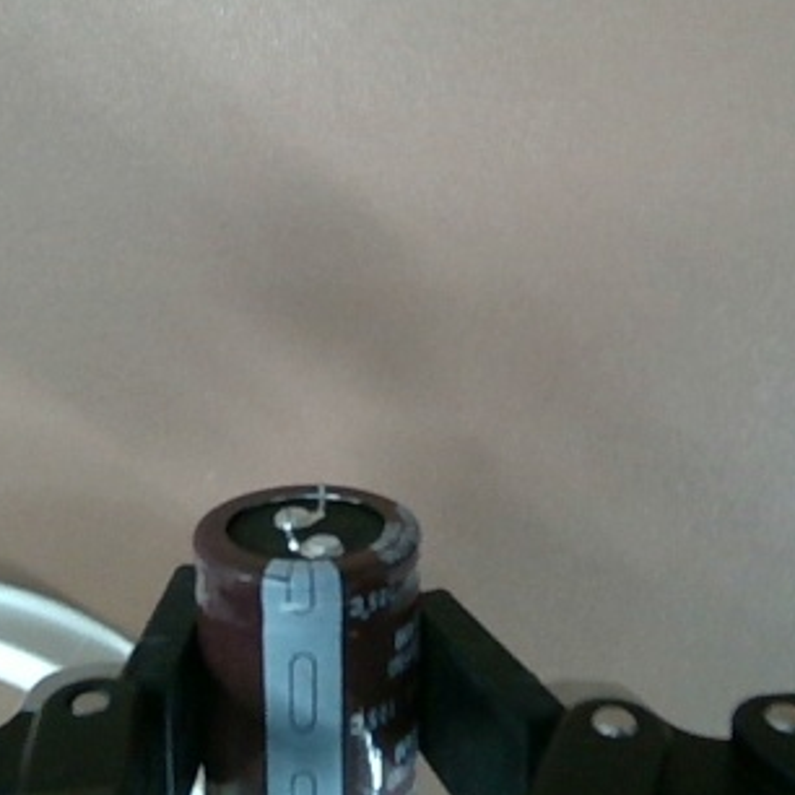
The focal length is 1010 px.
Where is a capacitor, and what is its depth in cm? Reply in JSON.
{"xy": [307, 580], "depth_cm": 12.3}
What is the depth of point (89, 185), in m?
0.214
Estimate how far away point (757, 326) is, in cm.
21.2
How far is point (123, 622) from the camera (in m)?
0.229
